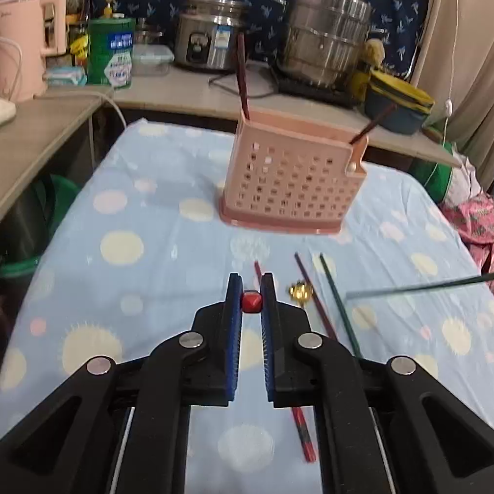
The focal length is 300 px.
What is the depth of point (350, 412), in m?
0.047
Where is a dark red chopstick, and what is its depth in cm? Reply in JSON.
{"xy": [308, 450], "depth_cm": 19.3}
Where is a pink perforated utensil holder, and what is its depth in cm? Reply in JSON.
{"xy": [297, 175], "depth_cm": 37.0}
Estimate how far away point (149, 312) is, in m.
0.277
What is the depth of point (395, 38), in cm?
101.0
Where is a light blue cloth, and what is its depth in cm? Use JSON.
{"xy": [142, 251], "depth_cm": 33.5}
